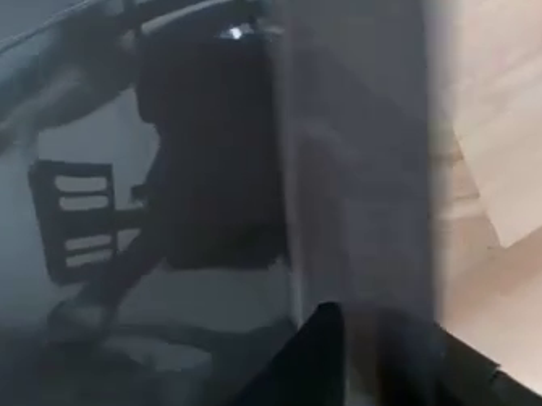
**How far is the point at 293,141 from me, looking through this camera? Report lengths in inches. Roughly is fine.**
That's 5 in.

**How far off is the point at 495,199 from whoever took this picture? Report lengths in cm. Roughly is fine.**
It's roughly 14 cm from the lens.

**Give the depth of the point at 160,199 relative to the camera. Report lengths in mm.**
Roughly 131 mm.

